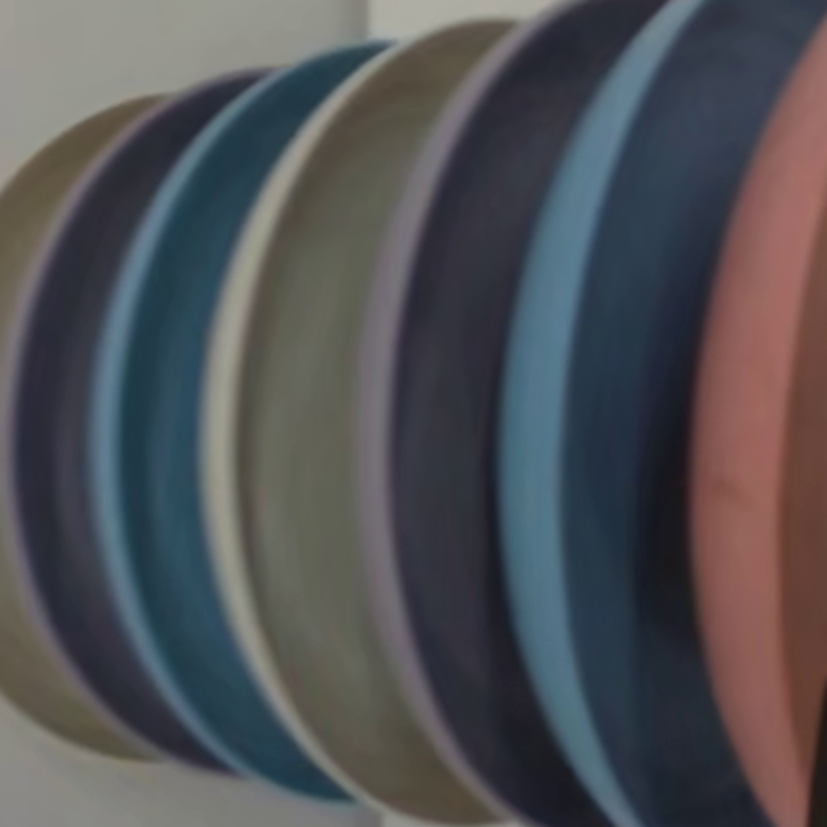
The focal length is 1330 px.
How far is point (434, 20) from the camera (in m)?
0.477
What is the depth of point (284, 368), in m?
0.272
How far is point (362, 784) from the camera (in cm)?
28.6
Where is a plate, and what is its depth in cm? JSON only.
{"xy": [286, 347], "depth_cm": 27.2}
